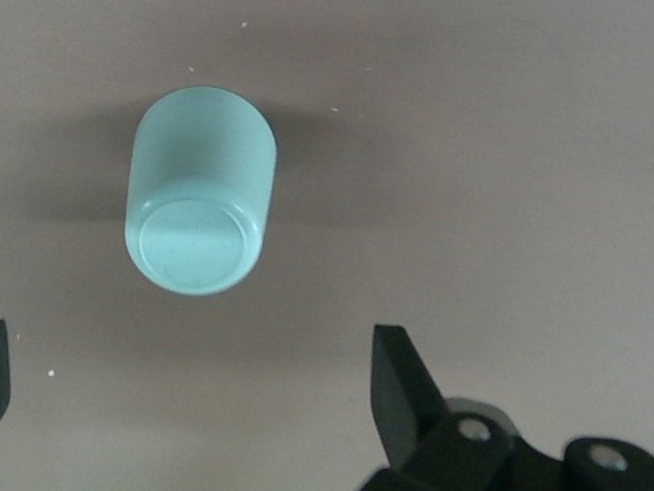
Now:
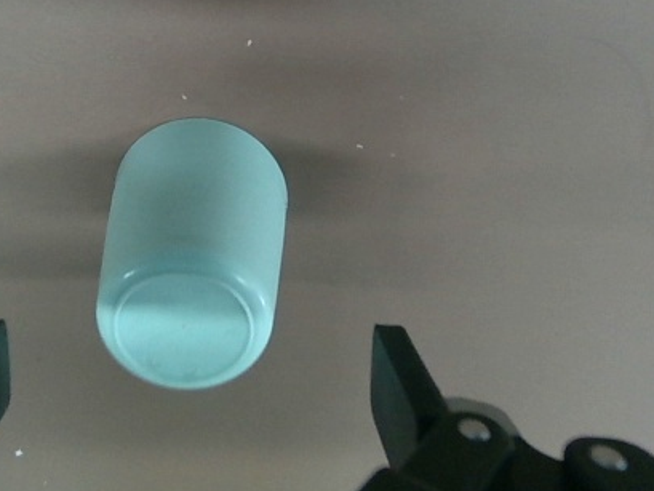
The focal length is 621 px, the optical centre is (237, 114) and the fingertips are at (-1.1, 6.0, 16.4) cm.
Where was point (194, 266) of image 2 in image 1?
[200, 195]
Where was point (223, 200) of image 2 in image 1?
[222, 147]
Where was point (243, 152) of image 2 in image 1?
[239, 112]
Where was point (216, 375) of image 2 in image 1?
[218, 281]
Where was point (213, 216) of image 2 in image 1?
[215, 159]
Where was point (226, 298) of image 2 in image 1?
[224, 219]
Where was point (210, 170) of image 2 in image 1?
[212, 124]
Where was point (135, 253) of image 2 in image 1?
[153, 187]
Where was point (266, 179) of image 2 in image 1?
[257, 133]
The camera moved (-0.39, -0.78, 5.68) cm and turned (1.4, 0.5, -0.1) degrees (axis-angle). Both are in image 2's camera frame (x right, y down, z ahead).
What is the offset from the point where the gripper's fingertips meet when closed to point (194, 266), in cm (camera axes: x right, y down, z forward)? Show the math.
Same point in image 1: (200, 195)
Lens distortion: small
Corrected for the turn = (200, 195) rotated by (-1.4, -0.5, 0.1) degrees = (194, 210)
Parallax in y = 210 − 266 = -56 px
Pixels from centre = 210 − 114 = 96 px
Depth = (focal length × move down − pixels from centre × move ahead) / parallax = (621 × (-0.78) − 96 × 5.68) / (-56) = (-484.38 − 545.28) / (-56) = -1029.66 / (-56) = 18.4 cm
Right of the camera = (x − centre x) × depth / focal length = (194 − 237) × 18.4 / 621 = -1.3 cm
Down from the camera = (y − centre y) × depth / focal length = (266 − 114) × 18.4 / 621 = 4.5 cm
Offset = (right, down, depth) − fingertips = (-1.3, 4.5, 18.4) − (-1.1, 6.0, 16.4) = (-0.2, -1.5, 2.0) cm
Between the fingers? no
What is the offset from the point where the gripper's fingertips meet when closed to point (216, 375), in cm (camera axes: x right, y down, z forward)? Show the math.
Same point in image 1: (218, 281)
Lens distortion: small
Corrected for the turn = (218, 281) rotated by (-1.4, -0.5, 0.1) degrees = (212, 297)
Parallax in y = 297 − 375 = -78 px
Pixels from centre = 297 − 114 = 183 px
Depth = (focal length × move down − pixels from centre × move ahead) / parallax = (621 × (-0.78) − 183 × 5.68) / (-78) = (-484.38 − 1039.44) / (-78) = -1523.82 / (-78) = 19.5 cm
Right of the camera = (x − centre x) × depth / focal length = (216 − 237) × 19.5 / 621 = -0.7 cm
Down from the camera = (y − centre y) × depth / focal length = (375 − 114) × 19.5 / 621 = 8.2 cm
Offset = (right, down, depth) − fingertips = (-0.7, 8.2, 19.5) − (-1.1, 6.0, 16.4) = (0.4, 2.2, 3.1) cm
Between the fingers? no
